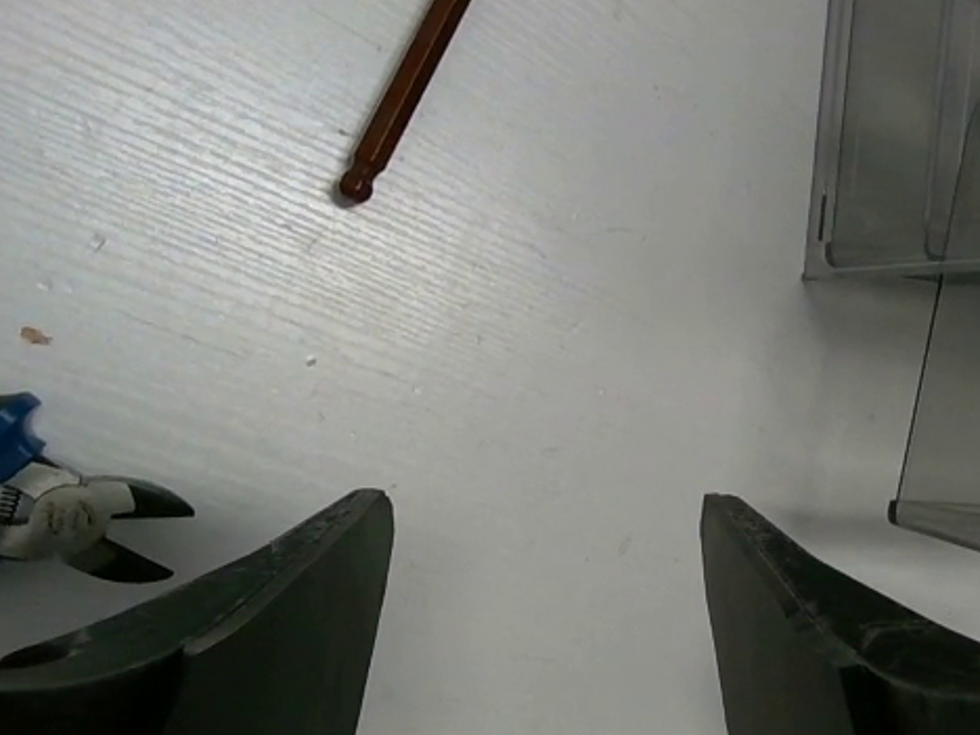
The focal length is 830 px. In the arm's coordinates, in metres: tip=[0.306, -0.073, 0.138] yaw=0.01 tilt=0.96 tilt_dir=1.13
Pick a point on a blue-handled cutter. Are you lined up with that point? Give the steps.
Blue-handled cutter: pixel (55, 511)
Spot straight below the gripper: (346, 455)
Gap right in the image ~ -0.078 m
Gap up in the image ~ -0.009 m
Image right, in the arm's axes = (cos(yaw), sin(yaw)) = (cos(0.01), sin(0.01)) = (1.000, 0.010)
Image up, in the arm's axes = (-sin(yaw), cos(yaw)) = (-0.010, 1.000)
Move = gap right * image right + gap up * image up = -0.078 * (1.000, 0.010) + (-0.009) * (-0.010, 1.000) = (-0.078, -0.010) m
Goal = tip + move = (0.306, -0.073) + (-0.078, -0.010) = (0.228, -0.083) m
Distance to move = sqrt((-0.078)**2 + (-0.010)**2) = 0.079 m
Lined up (within 0.02 m)? 0.079 >= 0.02, so no
